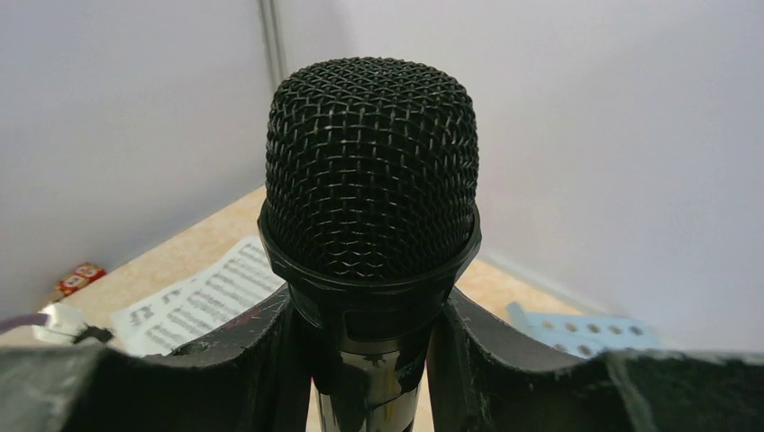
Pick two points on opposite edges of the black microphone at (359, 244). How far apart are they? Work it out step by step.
Real size ≈ 4.7 cm
Opposite edges: (264, 244), (478, 244)
Size in the image = 478 − 264 = 214 px
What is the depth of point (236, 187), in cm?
95.5
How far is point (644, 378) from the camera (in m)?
0.033
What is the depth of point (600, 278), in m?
0.663
